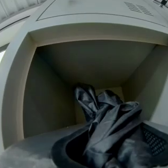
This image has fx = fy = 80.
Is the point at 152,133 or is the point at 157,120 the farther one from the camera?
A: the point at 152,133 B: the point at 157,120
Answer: B
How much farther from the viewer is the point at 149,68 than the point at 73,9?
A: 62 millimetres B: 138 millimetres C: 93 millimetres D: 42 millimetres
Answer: A
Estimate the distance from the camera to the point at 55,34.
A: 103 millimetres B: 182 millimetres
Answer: A
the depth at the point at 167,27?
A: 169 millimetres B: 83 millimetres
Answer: B
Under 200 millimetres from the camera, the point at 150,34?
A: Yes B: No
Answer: A
